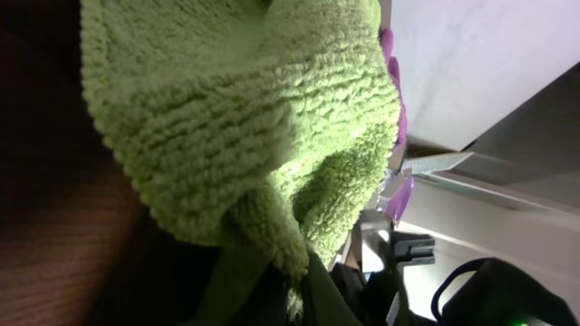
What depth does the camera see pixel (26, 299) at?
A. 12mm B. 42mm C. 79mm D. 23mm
C. 79mm
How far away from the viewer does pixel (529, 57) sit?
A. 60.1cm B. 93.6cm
A. 60.1cm
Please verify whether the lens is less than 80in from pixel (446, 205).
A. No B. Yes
A. No
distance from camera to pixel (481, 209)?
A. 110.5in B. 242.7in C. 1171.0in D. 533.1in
A. 110.5in
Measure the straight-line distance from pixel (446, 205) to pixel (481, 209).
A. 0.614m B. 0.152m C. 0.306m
C. 0.306m
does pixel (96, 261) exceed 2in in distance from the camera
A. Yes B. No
A. Yes
